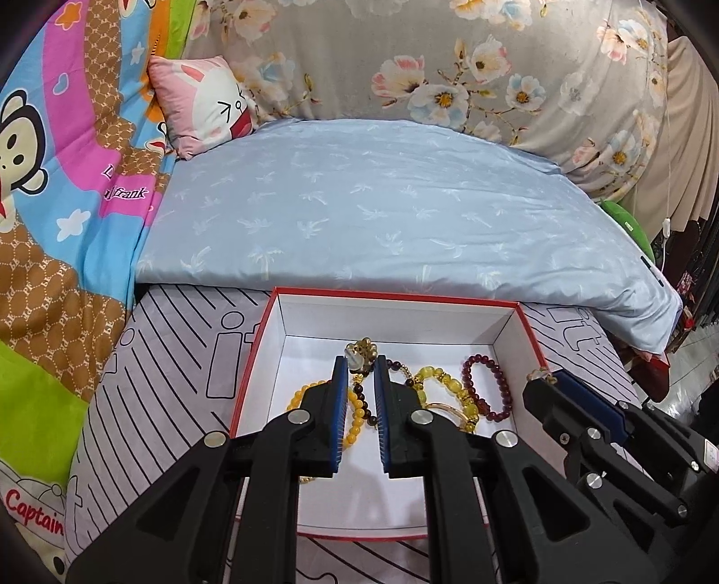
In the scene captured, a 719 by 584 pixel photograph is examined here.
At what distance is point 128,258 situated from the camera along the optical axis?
269 millimetres

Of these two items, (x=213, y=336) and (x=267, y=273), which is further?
(x=267, y=273)

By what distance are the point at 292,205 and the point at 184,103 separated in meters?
0.535

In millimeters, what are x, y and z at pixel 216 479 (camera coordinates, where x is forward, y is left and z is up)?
(51, 36, -47)

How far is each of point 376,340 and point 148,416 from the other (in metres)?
0.237

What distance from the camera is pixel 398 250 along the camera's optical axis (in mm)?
329

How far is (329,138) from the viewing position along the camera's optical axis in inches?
28.11

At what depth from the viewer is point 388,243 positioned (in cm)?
34.0

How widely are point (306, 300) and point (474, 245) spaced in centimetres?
24.8

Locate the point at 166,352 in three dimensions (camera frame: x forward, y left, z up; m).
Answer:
(0.231, 0.200, -0.063)

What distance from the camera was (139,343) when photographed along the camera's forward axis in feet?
0.765

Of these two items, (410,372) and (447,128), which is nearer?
(410,372)

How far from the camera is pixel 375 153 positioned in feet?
2.056

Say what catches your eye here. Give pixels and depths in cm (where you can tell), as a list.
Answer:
- cartoon monkey blanket [54,179]
- pink rabbit cushion [202,103]: 53.4 cm
- red box [396,300]: 23.4 cm
- small gold ornament [361,351]
- light blue quilt [382,207]: 41.0 cm
- floral cover [449,67]: 66.8 cm

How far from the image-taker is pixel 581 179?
0.809m

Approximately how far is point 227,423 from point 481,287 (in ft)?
0.974

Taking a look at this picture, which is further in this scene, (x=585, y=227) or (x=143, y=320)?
(x=585, y=227)

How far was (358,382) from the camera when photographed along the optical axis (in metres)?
0.234
